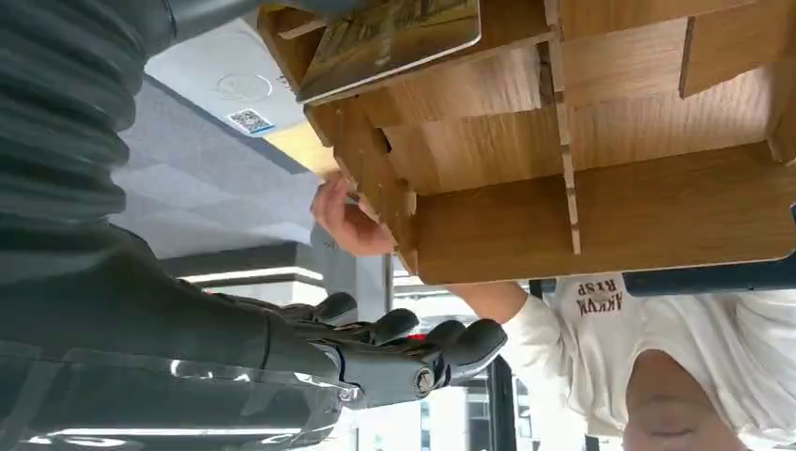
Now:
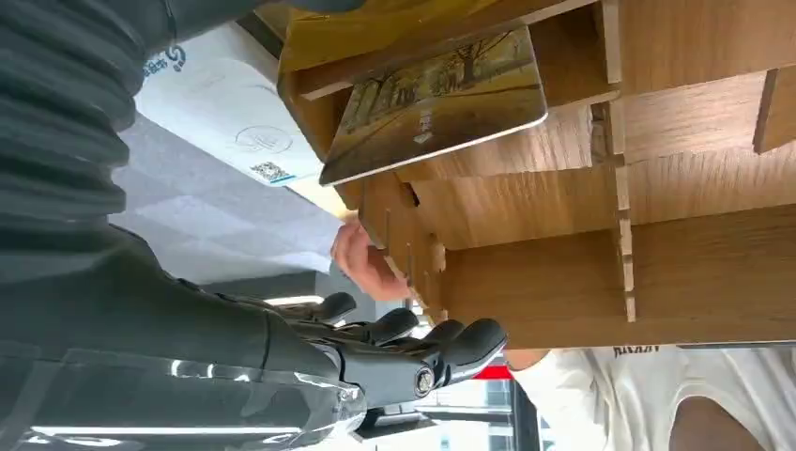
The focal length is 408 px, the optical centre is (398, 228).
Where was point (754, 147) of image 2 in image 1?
[679, 92]
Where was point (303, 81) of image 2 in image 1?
[280, 20]
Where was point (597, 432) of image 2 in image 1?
[562, 384]
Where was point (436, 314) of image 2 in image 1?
[408, 255]
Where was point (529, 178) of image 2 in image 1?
[490, 122]
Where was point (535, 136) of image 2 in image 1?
[490, 77]
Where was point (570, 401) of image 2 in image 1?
[538, 356]
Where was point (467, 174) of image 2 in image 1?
[433, 118]
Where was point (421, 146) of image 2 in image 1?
[381, 66]
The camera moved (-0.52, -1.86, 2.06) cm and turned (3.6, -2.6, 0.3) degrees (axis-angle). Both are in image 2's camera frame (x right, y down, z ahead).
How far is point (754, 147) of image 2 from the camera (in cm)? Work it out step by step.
In image 1: (679, 92)
Lens distortion: small
Corrected for the turn = (679, 92) rotated by (-3.6, 2.6, -0.3) degrees = (701, 114)
Shift in x = 701 - 754 = -53 px
Pixels from centre = 701 - 398 = 303 px
Depth = (focal length * move right - pixels from centre * move ahead) / shift = (408 * (-0.52) - 303 * 2.06) / (-53) = (-212.16 - 624.18) / (-53) = -836.34 / (-53) = 15.8 cm
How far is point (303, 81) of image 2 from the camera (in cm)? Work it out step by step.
In image 1: (280, 20)
Lens distortion: small
Corrected for the turn = (280, 20) rotated by (-3.6, 2.6, -0.3) degrees = (302, 54)
Shift in y = 54 - 81 = -27 px
Pixels from centre = 54 - 228 = -174 px
Depth = (focal length * move down - pixels from centre * move ahead) / shift = (408 * (-1.86) - (-174) * 2.06) / (-27) = (-758.88 - (-358.44)) / (-27) = -400.44 / (-27) = 14.8 cm
